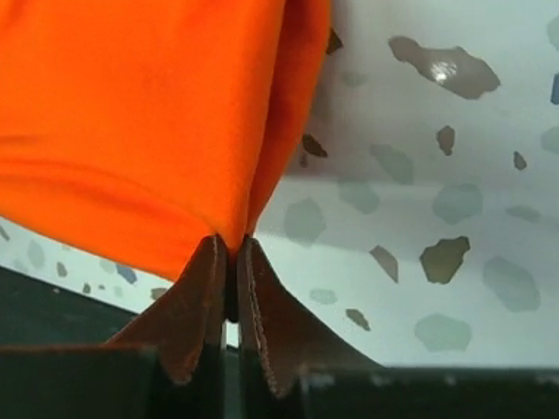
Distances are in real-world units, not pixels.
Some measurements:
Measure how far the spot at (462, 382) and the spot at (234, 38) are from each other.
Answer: Roughly 14.4 centimetres
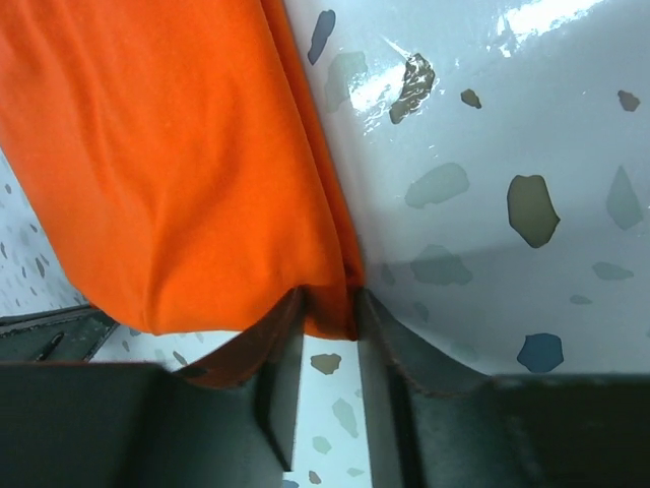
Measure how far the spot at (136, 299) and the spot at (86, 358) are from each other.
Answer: Roughly 9.1 centimetres
